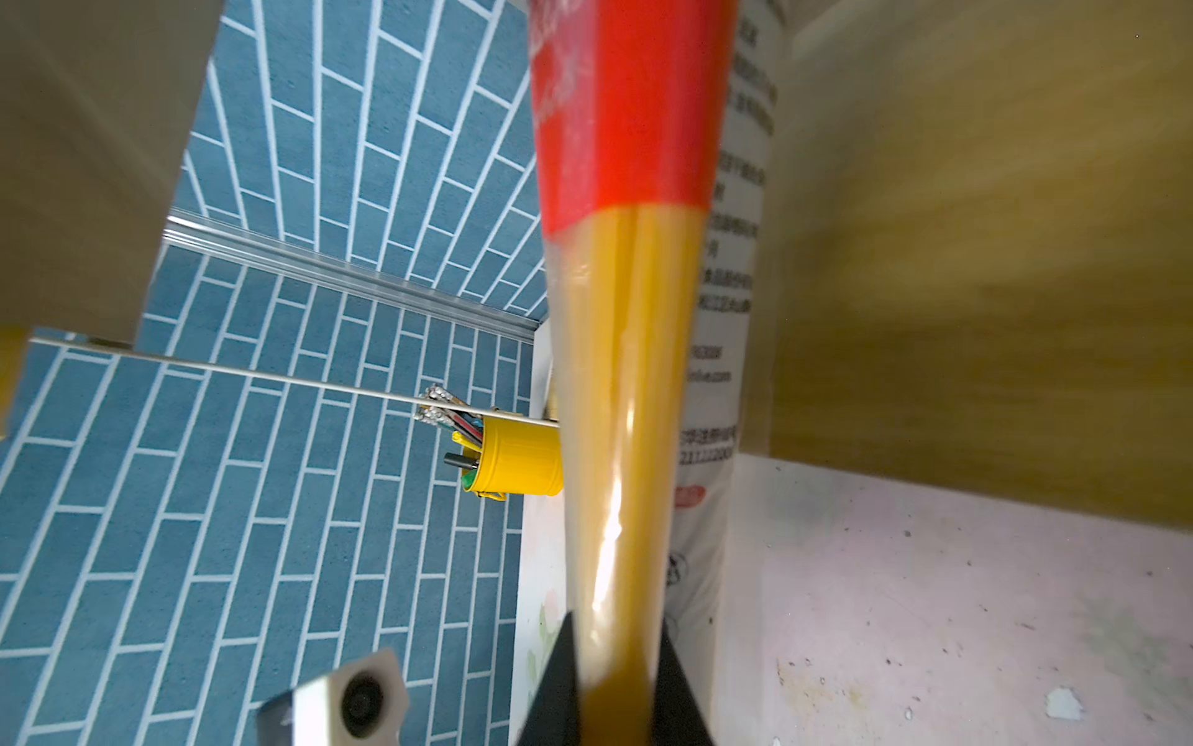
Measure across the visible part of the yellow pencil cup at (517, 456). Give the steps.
Actual size ≈ 8.0 cm
Edge pixels: (516, 492), (519, 422)
Size in the image = sqrt((519 - 516)^2 + (492 - 422)^2) = 70 px
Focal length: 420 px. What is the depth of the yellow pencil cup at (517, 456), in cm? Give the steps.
Distance = focal length * actual size / size in the image = 420 * 8.0 / 70 = 48.0 cm
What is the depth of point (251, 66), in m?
0.373
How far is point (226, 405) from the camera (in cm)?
51.8
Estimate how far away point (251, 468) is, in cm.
51.4
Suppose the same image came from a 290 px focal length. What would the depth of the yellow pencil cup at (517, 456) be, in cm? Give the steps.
Distance = focal length * actual size / size in the image = 290 * 8.0 / 70 = 33.1 cm
